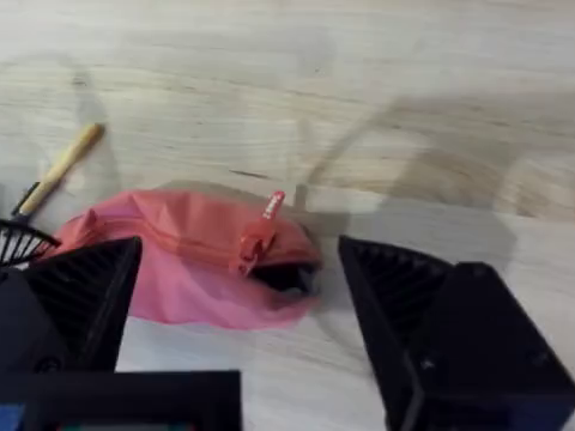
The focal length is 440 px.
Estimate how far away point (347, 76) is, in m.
0.31
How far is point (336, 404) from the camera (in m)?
0.33
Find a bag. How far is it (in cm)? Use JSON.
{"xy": [230, 258], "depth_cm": 26.0}
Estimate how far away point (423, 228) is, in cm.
30.2
